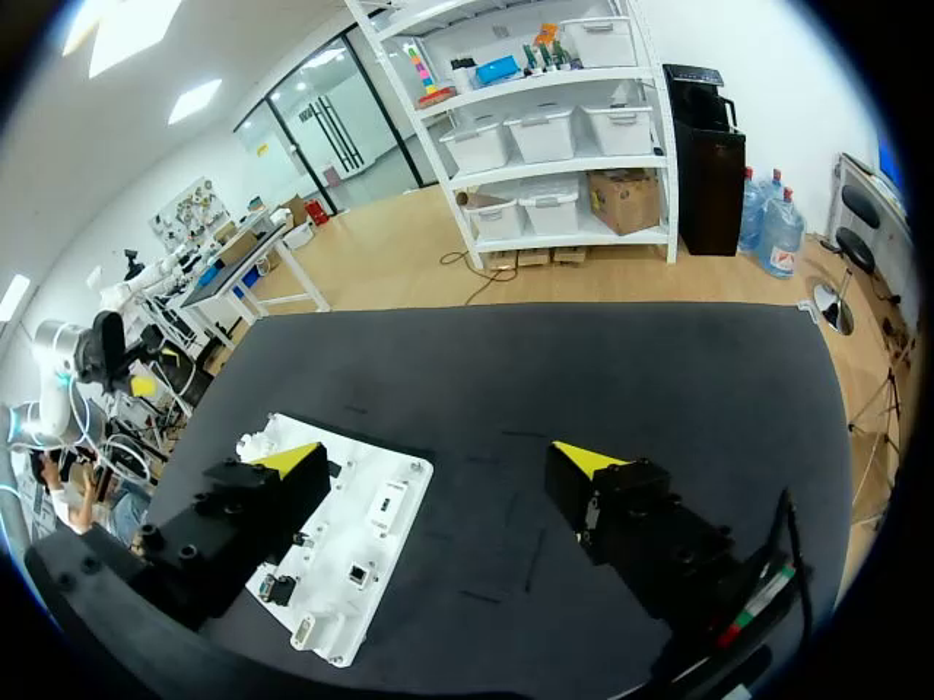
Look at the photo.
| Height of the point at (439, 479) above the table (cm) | 0 |
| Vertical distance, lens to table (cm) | 27 |
